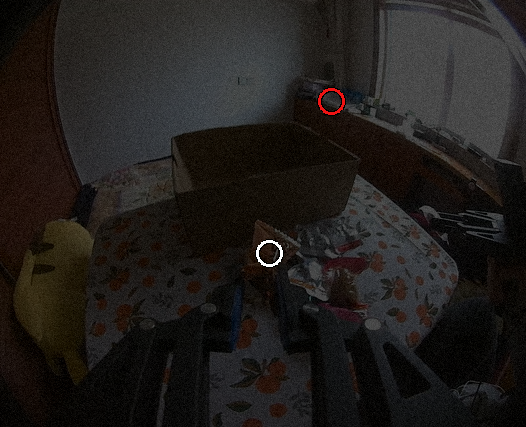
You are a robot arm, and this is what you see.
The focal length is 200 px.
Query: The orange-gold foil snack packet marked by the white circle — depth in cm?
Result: Its depth is about 11.8 cm.
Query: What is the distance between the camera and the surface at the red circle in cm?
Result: The surface at the red circle sits about 160.5 cm away.
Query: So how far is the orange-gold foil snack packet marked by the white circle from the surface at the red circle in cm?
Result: 197.8 cm or so.
